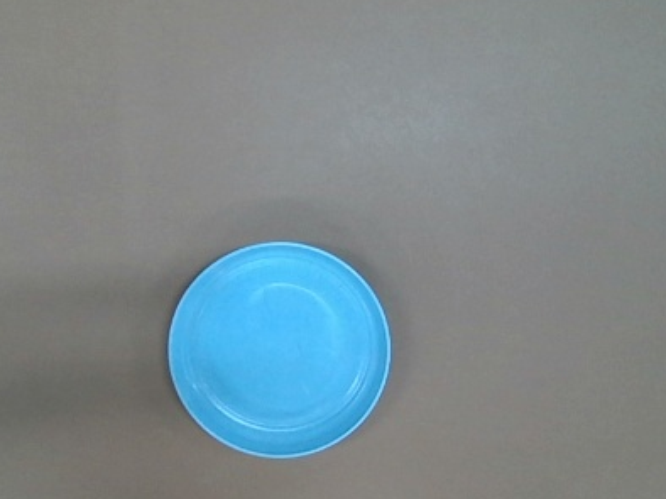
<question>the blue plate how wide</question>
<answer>About 19.7 cm.</answer>
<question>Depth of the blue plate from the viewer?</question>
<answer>About 60.3 cm.</answer>
